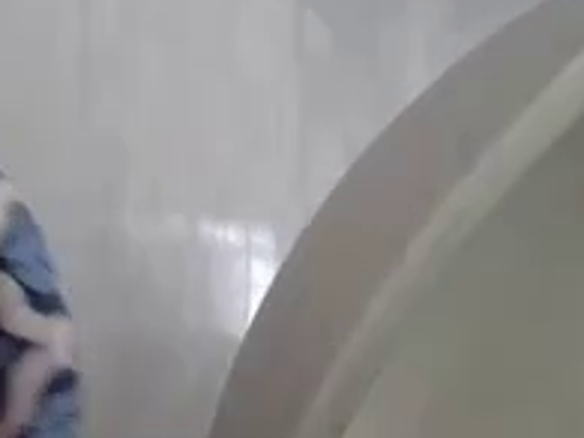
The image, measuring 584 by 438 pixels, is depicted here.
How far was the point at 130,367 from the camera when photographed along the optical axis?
0.244 metres

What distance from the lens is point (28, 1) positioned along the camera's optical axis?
262mm

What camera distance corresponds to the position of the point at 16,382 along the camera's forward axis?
0.202 m

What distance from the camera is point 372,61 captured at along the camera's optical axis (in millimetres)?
282

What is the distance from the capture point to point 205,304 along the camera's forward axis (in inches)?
9.97

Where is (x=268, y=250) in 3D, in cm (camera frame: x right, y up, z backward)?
(-0.7, -0.9, -26.1)

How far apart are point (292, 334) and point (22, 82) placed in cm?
19.0

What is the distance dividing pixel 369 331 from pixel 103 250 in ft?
0.621

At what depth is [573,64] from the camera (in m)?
0.071

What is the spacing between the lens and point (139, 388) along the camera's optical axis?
0.244 m

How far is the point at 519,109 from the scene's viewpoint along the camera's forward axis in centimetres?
7.2

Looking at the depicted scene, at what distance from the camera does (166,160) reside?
0.855 feet

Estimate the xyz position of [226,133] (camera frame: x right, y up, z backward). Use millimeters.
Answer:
(-18, 22, -266)

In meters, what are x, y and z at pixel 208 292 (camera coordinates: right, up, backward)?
(-0.022, -0.019, -0.254)

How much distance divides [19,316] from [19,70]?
0.081 meters
